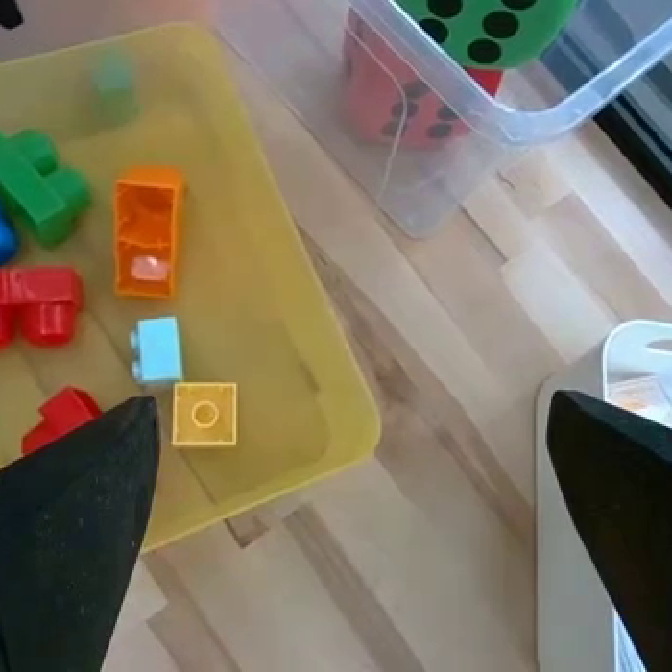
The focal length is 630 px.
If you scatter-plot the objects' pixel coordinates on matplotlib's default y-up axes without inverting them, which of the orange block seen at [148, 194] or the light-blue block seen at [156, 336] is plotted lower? The orange block.
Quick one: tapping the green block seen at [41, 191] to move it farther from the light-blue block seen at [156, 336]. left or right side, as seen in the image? Right.
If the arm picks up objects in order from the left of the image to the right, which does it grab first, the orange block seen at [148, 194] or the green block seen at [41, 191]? The green block.
